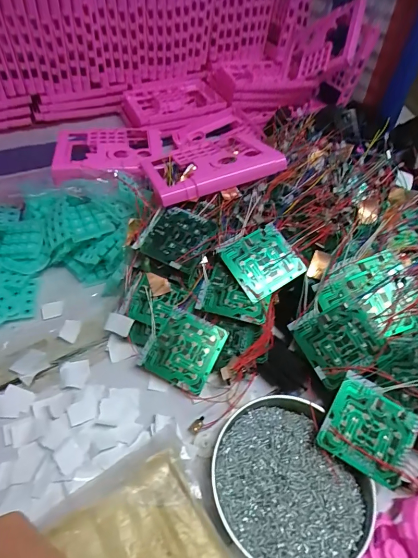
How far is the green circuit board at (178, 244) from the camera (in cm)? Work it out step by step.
Edge pixels: (192, 212), (163, 264)
True size ≈ 6.6 cm
Size in pixels = √((192 − 163)² + (264 − 212)²) = 60 px
Focal length ≈ 350 px
Depth = focal length × true size ÷ size in pixels = 350 × 6.6 ÷ 60 = 38.5 cm
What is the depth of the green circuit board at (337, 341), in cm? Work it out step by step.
Edge pixels: (291, 323), (338, 386)
True size ≈ 7.7 cm
Size in pixels = √((338 − 291)² + (386 − 323)²) = 79 px
Depth = focal length × true size ÷ size in pixels = 350 × 7.7 ÷ 79 = 34.1 cm
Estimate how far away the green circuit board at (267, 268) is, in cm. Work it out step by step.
Edge pixels: (244, 236), (279, 289)
True size ≈ 6.9 cm
Size in pixels = √((279 − 244)² + (289 − 236)²) = 64 px
Depth = focal length × true size ÷ size in pixels = 350 × 6.9 ÷ 64 = 37.7 cm
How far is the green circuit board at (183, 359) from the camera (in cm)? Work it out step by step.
Edge pixels: (198, 317), (167, 382)
True size ≈ 7.6 cm
Size in pixels = √((198 − 167)² + (382 − 317)²) = 72 px
Depth = focal length × true size ÷ size in pixels = 350 × 7.6 ÷ 72 = 36.9 cm
